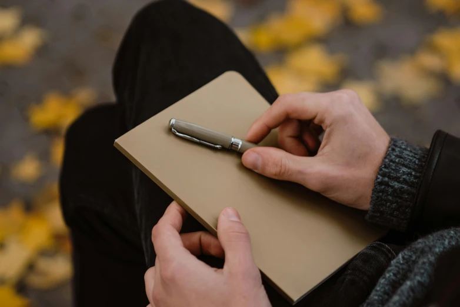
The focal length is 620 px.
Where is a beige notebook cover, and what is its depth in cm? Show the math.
Location: (258, 199)
Opposite edges: (157, 114), (338, 267)
Span in the image = sqrt((338 - 157)**2 + (267 - 114)**2) = 237 px
Actual span ~ 19.8 cm
Depth = focal length * actual span / span in the image = 620 * 19.8 / 237 = 51.8 cm
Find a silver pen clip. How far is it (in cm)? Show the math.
Location: (195, 139)
Opposite edges: (171, 130), (221, 149)
Span in the image = sqrt((221 - 171)**2 + (149 - 130)**2) = 53 px
Actual span ~ 4.5 cm
Depth = focal length * actual span / span in the image = 620 * 4.5 / 53 = 52.6 cm
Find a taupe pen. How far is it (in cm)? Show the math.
Location: (208, 136)
Opposite edges: (169, 125), (256, 146)
Span in the image = sqrt((256 - 169)**2 + (146 - 125)**2) = 89 px
Actual span ~ 7.6 cm
Depth = focal length * actual span / span in the image = 620 * 7.6 / 89 = 52.9 cm
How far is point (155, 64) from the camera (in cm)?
62.5
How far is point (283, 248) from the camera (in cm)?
50.0
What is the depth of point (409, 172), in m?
0.525
